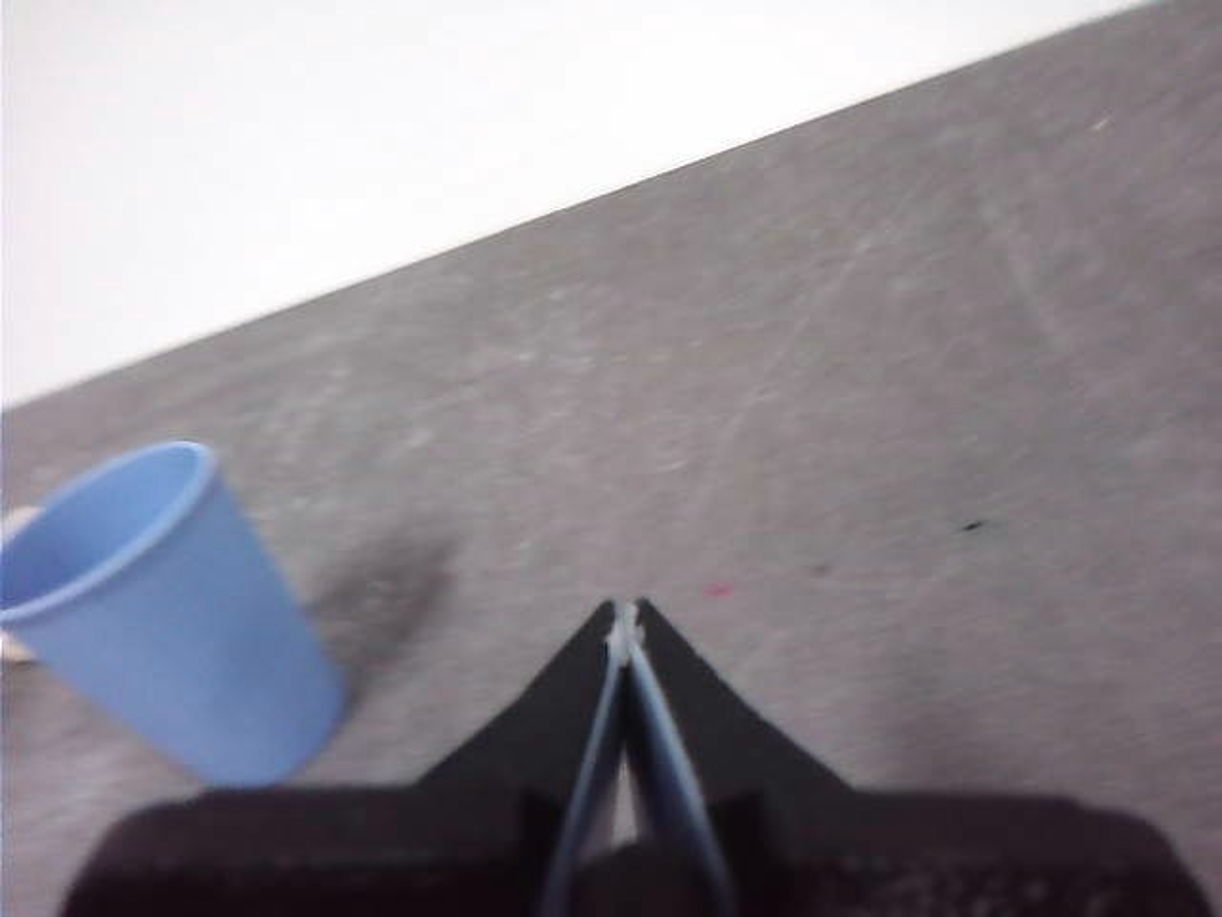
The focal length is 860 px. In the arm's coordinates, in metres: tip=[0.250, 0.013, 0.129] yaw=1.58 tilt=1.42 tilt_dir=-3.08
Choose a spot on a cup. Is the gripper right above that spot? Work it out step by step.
Cup: pixel (161, 610)
Where the gripper would land: below the image
Error right in the image ≈ -0.154 m
Error up in the image ≈ 0.095 m
Image right, in the arm's axes = (cos(yaw), sin(yaw)) = (cos(1.58), sin(1.58)) = (-0.009, 1.000)
Image up, in the arm's axes = (-sin(yaw), cos(yaw)) = (-1.000, -0.009)
Move = error right * image right + error up * image up = -0.154 * (-0.009, 1.000) + 0.095 * (-1.000, -0.009) = (-0.094, -0.155) m
Goal = tip + move = (0.250, 0.013) + (-0.094, -0.155) = (0.156, -0.142) m
Length of the move = sqrt((-0.094)^2 + (-0.155)^2) = 0.181 m
Lined up (within 0.02 m)? 0.181 >= 0.02, so no
